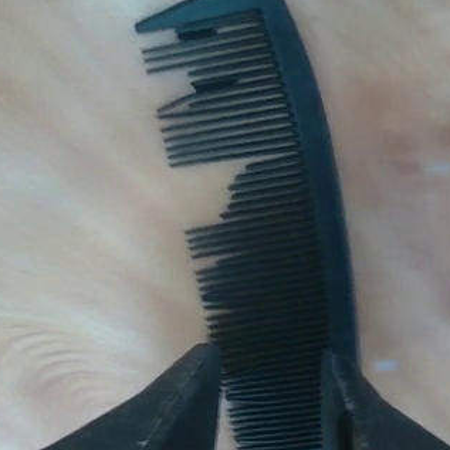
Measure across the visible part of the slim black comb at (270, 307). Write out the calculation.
Actual size ≈ 3.6 cm
Edge pixels: (208, 322), (351, 288)
Size in the image = √((351 - 208)² + (322 - 288)²) = 147 px
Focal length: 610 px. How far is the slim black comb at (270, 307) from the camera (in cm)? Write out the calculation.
Distance = focal length · actual size / size in the image = 610 · 3.6 / 147 = 14.9 cm
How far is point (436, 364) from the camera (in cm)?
15.5
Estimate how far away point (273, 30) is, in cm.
12.3
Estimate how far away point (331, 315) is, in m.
0.147
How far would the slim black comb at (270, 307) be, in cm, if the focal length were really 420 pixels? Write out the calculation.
Distance = focal length · actual size / size in the image = 420 · 3.6 / 147 = 10.3 cm
